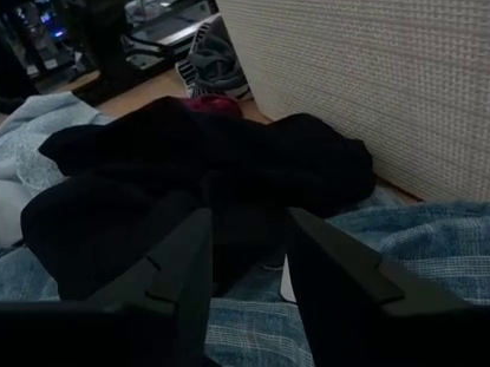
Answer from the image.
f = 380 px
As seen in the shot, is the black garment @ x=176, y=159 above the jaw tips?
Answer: Yes.
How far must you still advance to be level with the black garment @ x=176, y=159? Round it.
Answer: 0.11 m.
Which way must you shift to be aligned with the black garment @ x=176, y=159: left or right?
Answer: Left.
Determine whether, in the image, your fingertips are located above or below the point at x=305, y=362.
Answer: Above.
